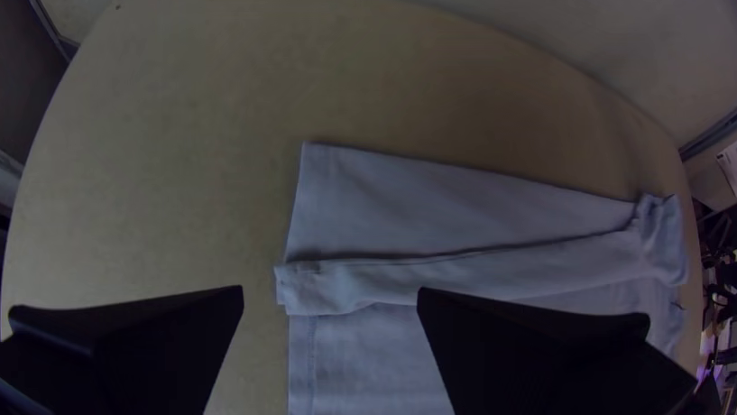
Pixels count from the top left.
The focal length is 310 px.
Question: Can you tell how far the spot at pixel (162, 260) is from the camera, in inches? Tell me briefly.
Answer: The camera is separated from the spot at pixel (162, 260) by 7.0 in.

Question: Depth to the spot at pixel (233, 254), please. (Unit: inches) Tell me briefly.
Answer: The range from the camera to the spot at pixel (233, 254) is 7.5 in.

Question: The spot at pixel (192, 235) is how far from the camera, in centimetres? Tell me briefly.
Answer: Looking through the camera, the spot at pixel (192, 235) is about 18.8 cm away.

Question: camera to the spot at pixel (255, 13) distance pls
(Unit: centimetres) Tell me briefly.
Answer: The spot at pixel (255, 13) lies at roughly 26.7 cm from the camera.

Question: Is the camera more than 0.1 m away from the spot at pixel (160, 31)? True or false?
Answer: true

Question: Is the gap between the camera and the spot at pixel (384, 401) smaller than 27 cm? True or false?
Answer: true

